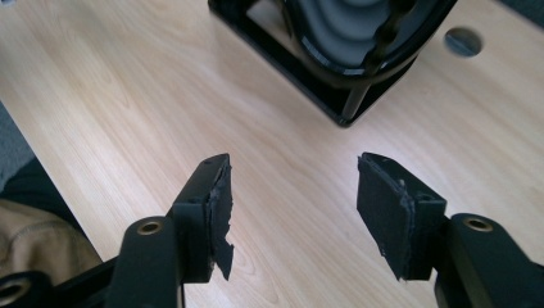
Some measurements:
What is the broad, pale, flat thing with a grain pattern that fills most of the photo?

a wood-look tabletop

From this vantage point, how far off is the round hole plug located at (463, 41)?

Approximately 368 millimetres.

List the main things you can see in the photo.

tabletop, gripper fingers, black frame with round grey part, small round disc, bit of brown and dark fabric

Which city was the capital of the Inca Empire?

Cusco was the capital of the Inca Empire.

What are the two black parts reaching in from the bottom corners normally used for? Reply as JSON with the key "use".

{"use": "gripping and holding objects"}

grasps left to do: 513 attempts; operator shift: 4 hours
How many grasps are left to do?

513 attempts

